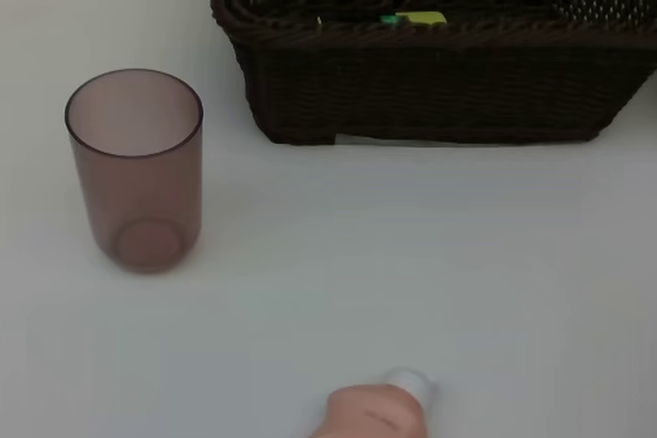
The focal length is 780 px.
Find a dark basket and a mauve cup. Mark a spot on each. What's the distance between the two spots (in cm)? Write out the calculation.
Dark basket: pixel (516, 70), depth ≈ 47.3 cm
Mauve cup: pixel (134, 119), depth ≈ 43.8 cm
Offset in the image plane ≈ 22.6 cm
Depth offset = 47.3 − 43.8 = 3.5 cm
Total distance = √(offset in the image plane² + depth offset²) = √(22.6² + 3.5²) = 22.9 cm
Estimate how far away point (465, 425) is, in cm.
41.8
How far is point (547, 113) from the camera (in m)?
0.510
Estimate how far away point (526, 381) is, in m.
0.435
